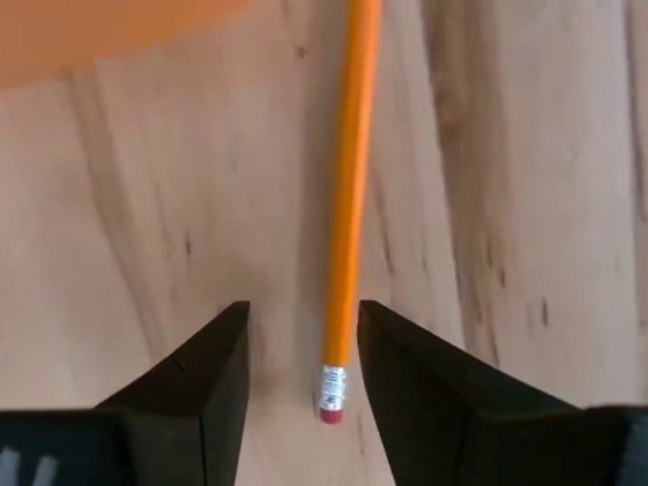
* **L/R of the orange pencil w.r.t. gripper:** right
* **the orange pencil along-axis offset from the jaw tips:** 2cm
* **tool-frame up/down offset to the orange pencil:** up: 7cm
